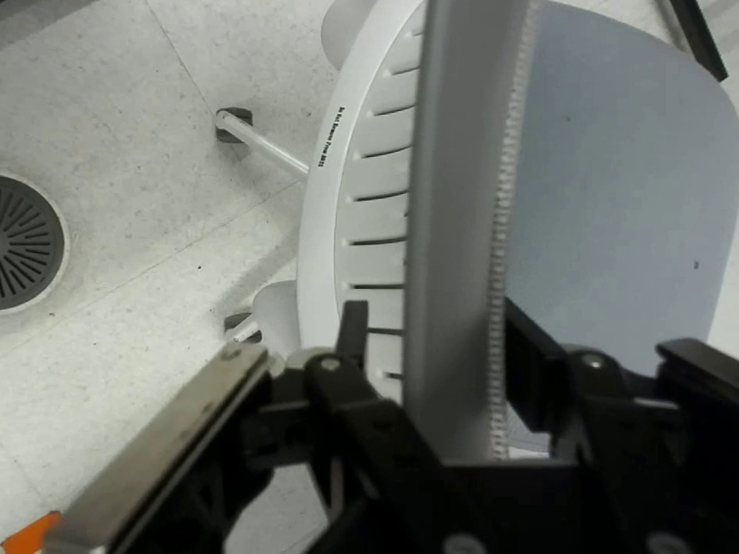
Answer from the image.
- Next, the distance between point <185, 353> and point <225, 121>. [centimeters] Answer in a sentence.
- The segment joining point <185, 353> and point <225, 121> has a length of 42.9 cm.
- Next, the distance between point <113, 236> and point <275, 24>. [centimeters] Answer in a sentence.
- The segment joining point <113, 236> and point <275, 24> has a length of 48.9 cm.
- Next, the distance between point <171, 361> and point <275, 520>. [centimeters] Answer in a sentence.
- The segment joining point <171, 361> and point <275, 520> has a length of 37.5 cm.
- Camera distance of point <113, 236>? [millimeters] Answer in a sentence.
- Relative to the camera, point <113, 236> sits at a depth of 974 mm.
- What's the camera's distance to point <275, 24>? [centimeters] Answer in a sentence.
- The distance from the camera to point <275, 24> is 103.7 cm.
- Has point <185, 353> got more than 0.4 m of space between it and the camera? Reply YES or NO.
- YES
